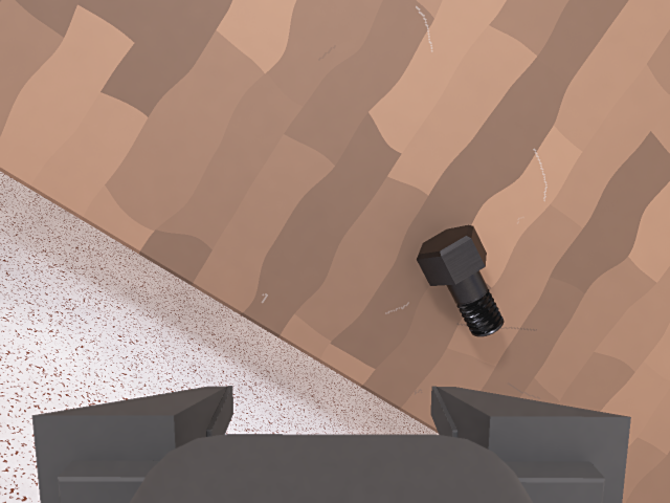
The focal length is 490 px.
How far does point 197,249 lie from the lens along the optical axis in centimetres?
20.8

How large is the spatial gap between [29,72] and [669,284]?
0.30 metres

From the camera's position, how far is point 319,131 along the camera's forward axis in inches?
8.15

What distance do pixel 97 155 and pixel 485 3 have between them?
0.566 feet

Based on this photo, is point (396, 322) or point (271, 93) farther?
point (396, 322)

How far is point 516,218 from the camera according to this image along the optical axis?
22.7cm

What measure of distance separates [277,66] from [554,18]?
0.12 m

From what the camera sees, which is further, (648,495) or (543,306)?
(648,495)

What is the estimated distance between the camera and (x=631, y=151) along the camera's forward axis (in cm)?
23.0

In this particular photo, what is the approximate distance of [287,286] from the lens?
0.22 metres

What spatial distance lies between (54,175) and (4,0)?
65mm

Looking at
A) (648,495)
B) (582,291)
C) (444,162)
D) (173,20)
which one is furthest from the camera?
(648,495)

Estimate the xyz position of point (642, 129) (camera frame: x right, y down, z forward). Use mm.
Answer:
(143, -57, 229)

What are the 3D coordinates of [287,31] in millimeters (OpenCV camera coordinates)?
(-19, -89, 198)

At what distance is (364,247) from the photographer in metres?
0.22

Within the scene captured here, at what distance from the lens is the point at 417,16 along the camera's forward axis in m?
0.20

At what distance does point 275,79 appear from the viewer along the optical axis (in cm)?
20.1

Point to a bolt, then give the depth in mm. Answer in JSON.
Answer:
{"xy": [462, 276], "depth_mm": 201}
